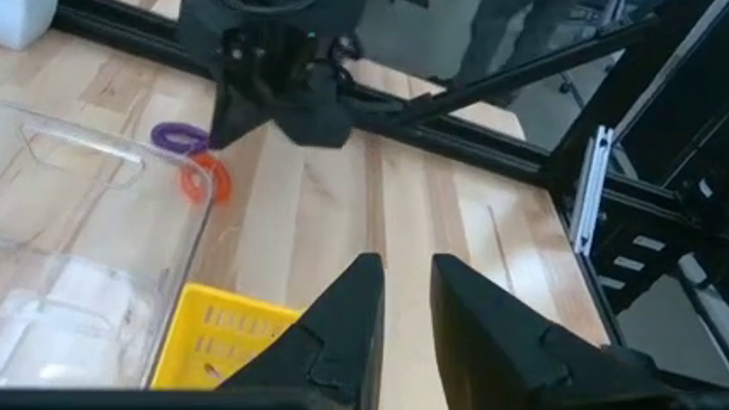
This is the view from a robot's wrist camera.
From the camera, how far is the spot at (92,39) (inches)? 23
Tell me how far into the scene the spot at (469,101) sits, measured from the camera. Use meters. 0.63
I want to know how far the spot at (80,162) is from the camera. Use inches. 18
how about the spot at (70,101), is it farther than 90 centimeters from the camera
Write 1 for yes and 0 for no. 0
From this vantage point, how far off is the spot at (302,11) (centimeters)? 34
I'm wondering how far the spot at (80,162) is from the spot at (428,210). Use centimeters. 33
